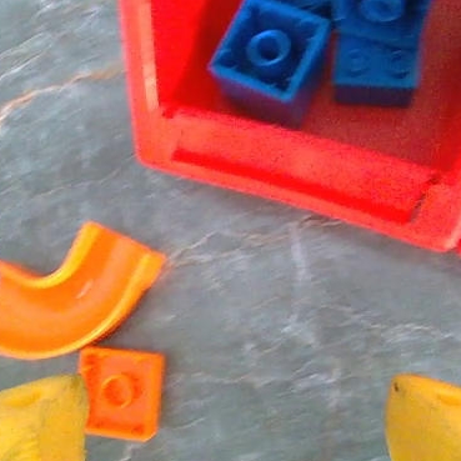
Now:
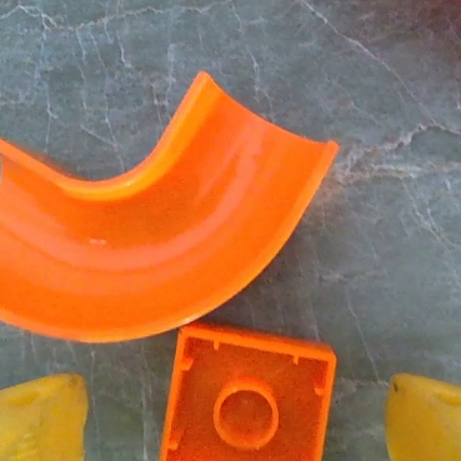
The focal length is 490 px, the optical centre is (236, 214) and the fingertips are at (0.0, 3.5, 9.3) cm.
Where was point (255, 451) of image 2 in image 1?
[122, 410]
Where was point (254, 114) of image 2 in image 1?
[123, 235]
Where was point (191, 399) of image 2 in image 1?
[90, 385]
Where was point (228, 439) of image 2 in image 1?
[107, 403]
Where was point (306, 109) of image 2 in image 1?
[152, 229]
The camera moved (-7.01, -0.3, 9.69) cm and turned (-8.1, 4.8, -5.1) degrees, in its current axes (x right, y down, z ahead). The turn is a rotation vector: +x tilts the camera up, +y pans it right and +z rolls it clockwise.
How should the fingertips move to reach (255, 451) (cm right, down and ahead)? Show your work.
Match in image 1: (122, 410)
Lens distortion: small
Corrected for the turn = (122, 410) rotated by (8.1, -4.8, 5.1) degrees = (70, 325)
Disparity in x = 70 - 255 = -185 px
Pixels from centre = 70 - 236 = -166 px
Depth = (focal length * move right - pixels from centre * move ahead) / disparity = (490 * (-7.01) - (-166) * 9.69) / (-185) = (-3434.9 - (-1608.54)) / (-185) = -1826.36 / (-185) = 9.9 cm
Right of the camera = (x - centre x) * depth / focal length = (255 - 236) * 9.9 / 490 = 0.4 cm
Down from the camera = (y - centre y) * depth / focal length = (451 - 214) * 9.9 / 490 = 4.8 cm
Offset = (right, down, depth) - fingertips = (0.4, 4.8, 9.9) - (0.0, 3.5, 9.3) = (0.4, 1.3, 0.6) cm
Between the fingers? maybe
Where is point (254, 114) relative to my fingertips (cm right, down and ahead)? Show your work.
Match in image 1: (123, 235)
Lens distortion: small
Corrected for the turn = (123, 235) rotated by (8.1, -4.8, 5.1) degrees = (80, 153)
Disparity in x = 80 - 254 = -174 px
Pixels from centre = 80 - 236 = -156 px
Depth = (focal length * move right - pixels from centre * move ahead) / disparity = (490 * (-7.01) - (-156) * 9.69) / (-174) = (-3434.9 - (-1511.64)) / (-174) = -1923.26 / (-174) = 11.1 cm
Right of the camera = (x - centre x) * depth / focal length = (254 - 236) * 11.1 / 490 = 0.4 cm
Down from the camera = (y - centre y) * depth / focal length = (114 - 214) * 11.1 / 490 = -2.3 cm
Offset = (right, down, depth) - fingertips = (0.4, -2.3, 11.1) - (0.0, 3.5, 9.3) = (0.4, -5.8, 1.8) cm
Between the fingers? no
